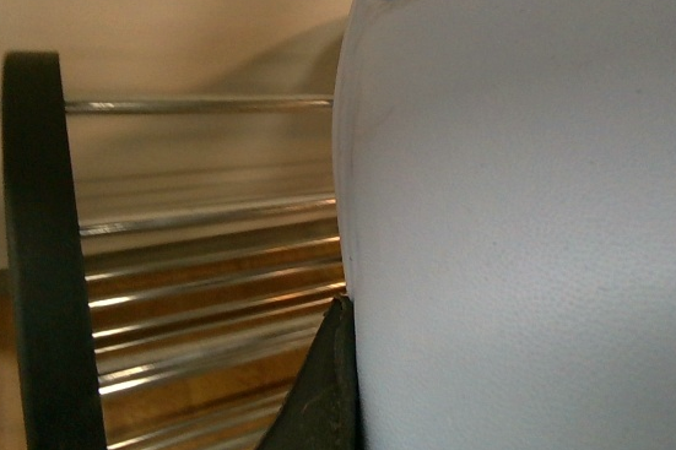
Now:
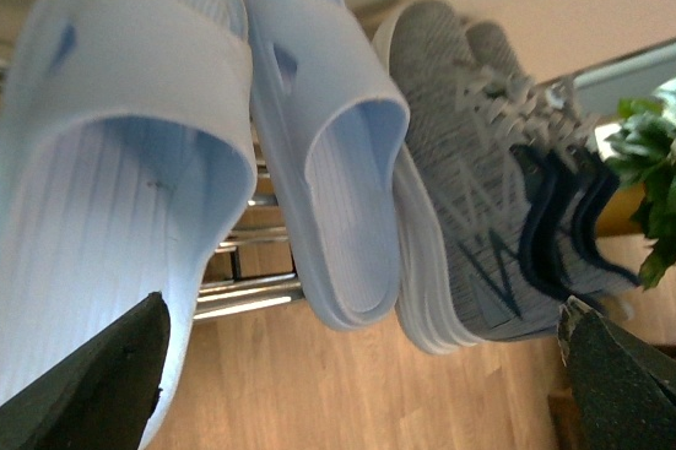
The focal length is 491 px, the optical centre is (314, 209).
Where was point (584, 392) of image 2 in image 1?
on the gripper
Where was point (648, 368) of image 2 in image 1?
on the gripper
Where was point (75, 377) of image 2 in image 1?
on the gripper
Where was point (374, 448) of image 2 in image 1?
out of view
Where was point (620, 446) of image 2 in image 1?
on the gripper
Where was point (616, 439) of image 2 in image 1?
on the gripper
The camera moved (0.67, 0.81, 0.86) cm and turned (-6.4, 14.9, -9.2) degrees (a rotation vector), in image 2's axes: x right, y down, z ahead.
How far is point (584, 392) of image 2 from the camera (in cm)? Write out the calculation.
Match in image 1: it moves with the camera, so can't triangulate
Depth by eye ≈ 9.0 cm
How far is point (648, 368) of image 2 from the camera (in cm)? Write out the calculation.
Match in image 1: it moves with the camera, so can't triangulate
Depth by eye ≈ 7.5 cm
